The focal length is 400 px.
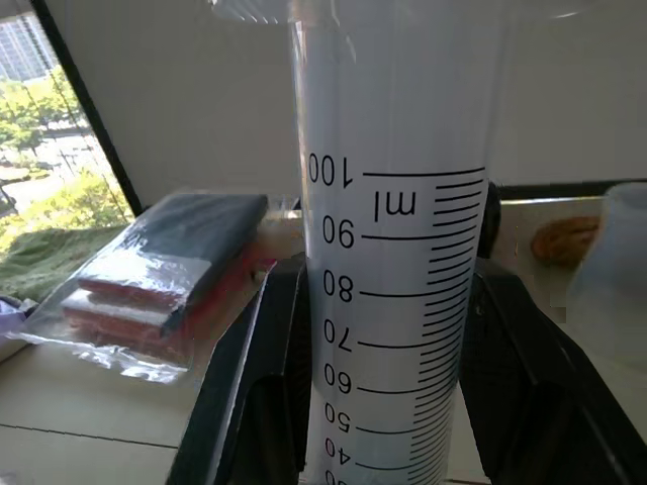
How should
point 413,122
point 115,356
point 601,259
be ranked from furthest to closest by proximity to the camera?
point 115,356 → point 601,259 → point 413,122

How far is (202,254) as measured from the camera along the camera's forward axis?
460 millimetres

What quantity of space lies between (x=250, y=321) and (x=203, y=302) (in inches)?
15.65

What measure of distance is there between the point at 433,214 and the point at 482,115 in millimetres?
17

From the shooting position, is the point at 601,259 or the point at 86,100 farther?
the point at 86,100

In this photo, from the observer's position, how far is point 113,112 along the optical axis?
2.605 feet

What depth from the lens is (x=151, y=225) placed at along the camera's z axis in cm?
51.7

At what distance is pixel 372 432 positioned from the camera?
81 millimetres

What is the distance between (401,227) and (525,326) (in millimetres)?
25

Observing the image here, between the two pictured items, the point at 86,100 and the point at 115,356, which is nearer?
the point at 115,356

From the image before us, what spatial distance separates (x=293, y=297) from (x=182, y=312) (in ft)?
1.237

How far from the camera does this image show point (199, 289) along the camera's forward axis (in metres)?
0.434

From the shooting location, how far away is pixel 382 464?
0.271ft

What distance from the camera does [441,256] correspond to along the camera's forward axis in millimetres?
66

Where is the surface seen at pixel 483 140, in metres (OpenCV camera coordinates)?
(0.026, -0.016, 0.062)

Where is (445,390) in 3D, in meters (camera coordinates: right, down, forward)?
(0.025, 0.029, 0.080)

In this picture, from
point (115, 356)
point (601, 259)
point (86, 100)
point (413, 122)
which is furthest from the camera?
point (86, 100)

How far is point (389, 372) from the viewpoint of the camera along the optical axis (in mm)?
74

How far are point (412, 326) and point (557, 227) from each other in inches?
15.58

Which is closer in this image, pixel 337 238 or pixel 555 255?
pixel 337 238

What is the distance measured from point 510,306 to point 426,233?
0.063 feet

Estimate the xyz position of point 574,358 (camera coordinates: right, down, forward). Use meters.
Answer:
(0.039, 0.017, 0.060)

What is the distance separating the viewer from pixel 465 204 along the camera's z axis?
2.53 inches
